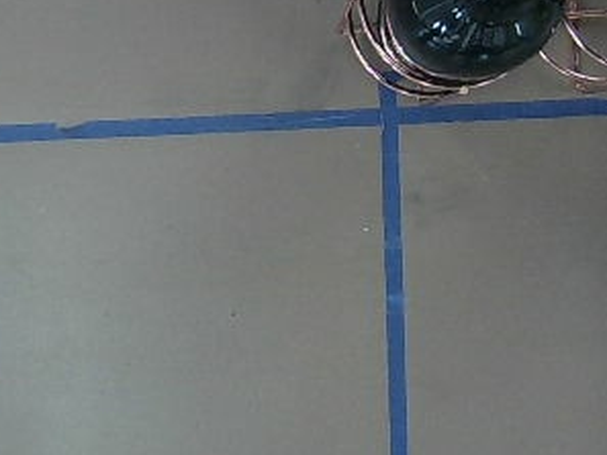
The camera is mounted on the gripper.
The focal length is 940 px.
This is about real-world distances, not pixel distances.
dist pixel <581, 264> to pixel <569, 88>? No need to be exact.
99 mm.
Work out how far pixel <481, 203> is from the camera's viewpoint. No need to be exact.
540 mm.
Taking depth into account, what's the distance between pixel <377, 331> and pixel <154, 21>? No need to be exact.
218 mm.
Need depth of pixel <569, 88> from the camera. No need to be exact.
536 mm.
